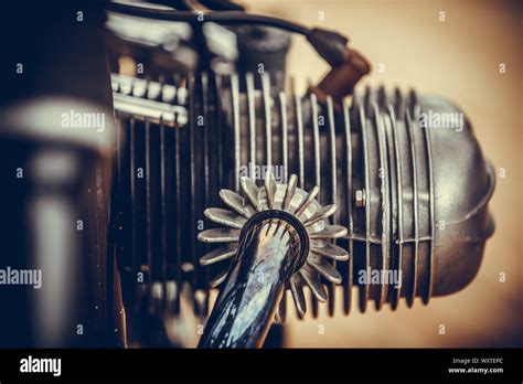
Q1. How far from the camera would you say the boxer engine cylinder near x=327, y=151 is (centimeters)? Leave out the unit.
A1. 66.0

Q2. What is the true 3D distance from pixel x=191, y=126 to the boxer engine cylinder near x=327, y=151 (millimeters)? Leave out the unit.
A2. 88

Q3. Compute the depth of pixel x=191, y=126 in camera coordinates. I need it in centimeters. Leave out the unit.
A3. 66.6

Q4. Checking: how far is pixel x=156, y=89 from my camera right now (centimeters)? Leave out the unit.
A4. 68.3

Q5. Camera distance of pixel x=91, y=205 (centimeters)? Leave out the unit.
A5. 60.1

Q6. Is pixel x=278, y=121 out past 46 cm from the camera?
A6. Yep.

